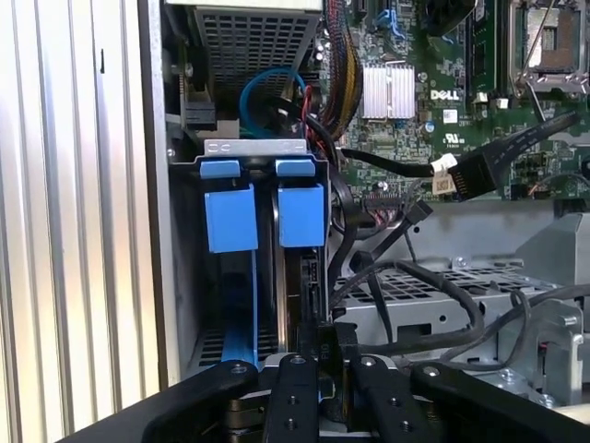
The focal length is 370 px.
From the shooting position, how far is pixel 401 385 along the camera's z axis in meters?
0.10

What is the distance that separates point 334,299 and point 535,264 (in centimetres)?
17.1

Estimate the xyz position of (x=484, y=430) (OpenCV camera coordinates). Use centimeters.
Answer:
(4.9, 5.3, 9.4)

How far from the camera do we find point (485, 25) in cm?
28.7

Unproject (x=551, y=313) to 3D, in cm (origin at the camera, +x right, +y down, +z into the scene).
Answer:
(14.0, 4.8, 19.7)

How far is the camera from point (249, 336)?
0.23 metres

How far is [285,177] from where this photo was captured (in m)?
0.16

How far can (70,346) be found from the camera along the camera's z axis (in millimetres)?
296

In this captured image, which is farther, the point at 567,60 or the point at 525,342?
the point at 567,60

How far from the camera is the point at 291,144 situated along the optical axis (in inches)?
6.25

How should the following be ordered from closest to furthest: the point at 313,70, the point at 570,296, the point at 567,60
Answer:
the point at 570,296 → the point at 313,70 → the point at 567,60

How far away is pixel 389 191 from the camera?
308mm

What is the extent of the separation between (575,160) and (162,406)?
396 mm

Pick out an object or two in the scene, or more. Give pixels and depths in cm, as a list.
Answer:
- motherboard (479, 55): 29.5 cm

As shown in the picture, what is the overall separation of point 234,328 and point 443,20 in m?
0.26

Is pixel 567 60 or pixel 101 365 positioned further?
pixel 567 60

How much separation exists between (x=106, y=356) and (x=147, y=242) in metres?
0.10

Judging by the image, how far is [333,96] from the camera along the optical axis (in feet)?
0.76
